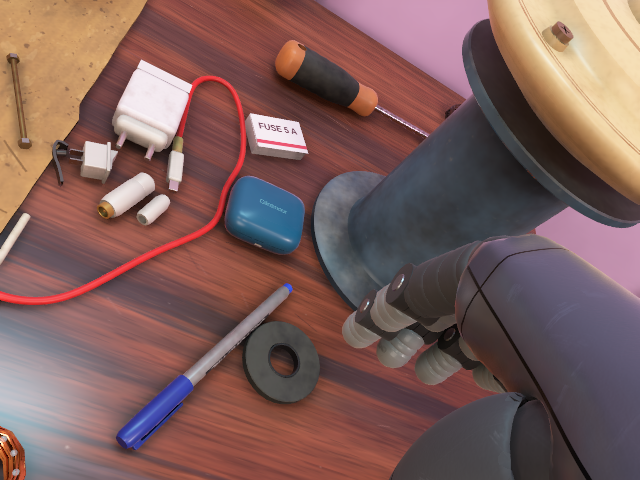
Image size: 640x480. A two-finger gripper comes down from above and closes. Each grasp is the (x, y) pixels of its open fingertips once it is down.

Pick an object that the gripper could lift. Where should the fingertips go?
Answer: [[72, 201], [188, 213]]

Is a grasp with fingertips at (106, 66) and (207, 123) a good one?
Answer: Yes

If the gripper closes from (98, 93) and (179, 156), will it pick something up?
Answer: Yes

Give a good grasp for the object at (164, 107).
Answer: [[97, 104], [182, 154]]

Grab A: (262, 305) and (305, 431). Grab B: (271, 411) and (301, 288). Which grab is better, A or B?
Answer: B

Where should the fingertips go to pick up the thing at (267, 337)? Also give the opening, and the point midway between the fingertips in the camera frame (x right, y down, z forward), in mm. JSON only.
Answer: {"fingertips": [[235, 310], [315, 403]], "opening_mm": 76, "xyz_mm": [-28, 73, 343]}

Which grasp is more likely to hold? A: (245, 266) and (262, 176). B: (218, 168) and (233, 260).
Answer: A

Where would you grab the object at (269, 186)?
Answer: [[210, 199], [307, 240]]

